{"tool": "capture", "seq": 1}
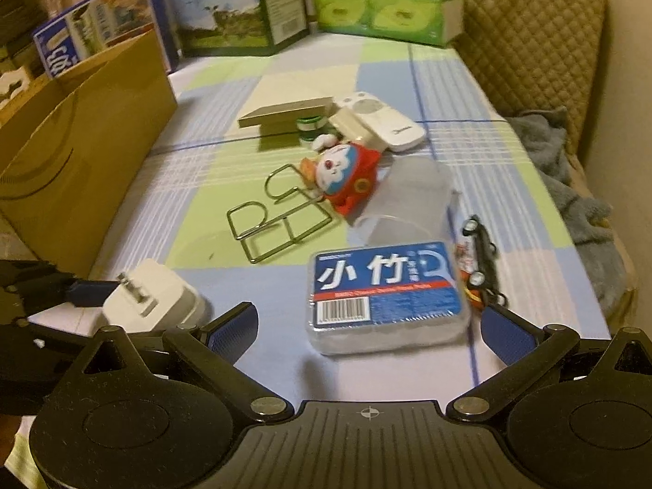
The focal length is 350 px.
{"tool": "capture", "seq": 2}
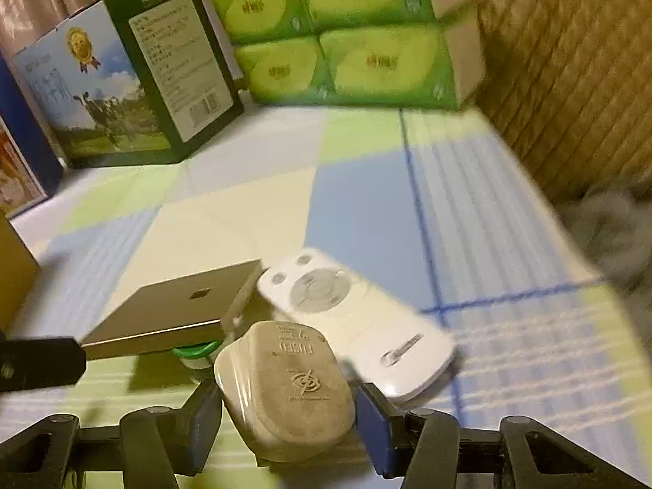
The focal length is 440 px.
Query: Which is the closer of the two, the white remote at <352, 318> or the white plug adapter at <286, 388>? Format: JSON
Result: {"value": "white plug adapter"}
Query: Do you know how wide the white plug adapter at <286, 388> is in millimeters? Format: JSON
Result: {"value_mm": 38}
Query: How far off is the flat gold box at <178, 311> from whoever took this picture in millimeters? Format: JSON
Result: {"value_mm": 221}
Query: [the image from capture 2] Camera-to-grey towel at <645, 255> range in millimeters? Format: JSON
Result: {"value_mm": 442}
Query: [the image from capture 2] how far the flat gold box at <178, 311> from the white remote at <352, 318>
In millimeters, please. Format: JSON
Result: {"value_mm": 88}
